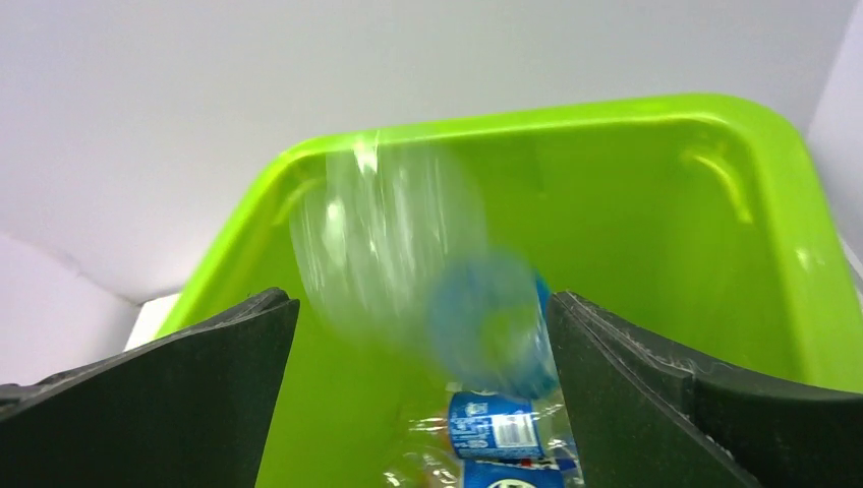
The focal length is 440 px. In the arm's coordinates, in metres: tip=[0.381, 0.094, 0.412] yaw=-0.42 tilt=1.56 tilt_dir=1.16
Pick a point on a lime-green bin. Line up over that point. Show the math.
Lime-green bin: at (651, 193)
Where the gripper would land: (545, 464)
Gap right in the picture ≈ 0.101 m
Gap up in the picture ≈ 0.090 m
Picture right, in the arm's axes = (cos(yaw), sin(yaw)) = (cos(-0.42), sin(-0.42)) = (0.913, -0.408)
Picture up, in the arm's axes = (-sin(yaw), cos(yaw)) = (0.408, 0.913)
Move = gap right · picture right + gap up · picture up = 0.101 · (0.913, -0.408) + 0.090 · (0.408, 0.913) = (0.129, 0.041) m
Target = tip + move = (0.381, 0.094) + (0.129, 0.041) = (0.510, 0.135) m
Distance to move = √(0.129² + 0.041²) = 0.135 m
Lined up already (within 0.02 m)? 0.135 ≥ 0.02, so no
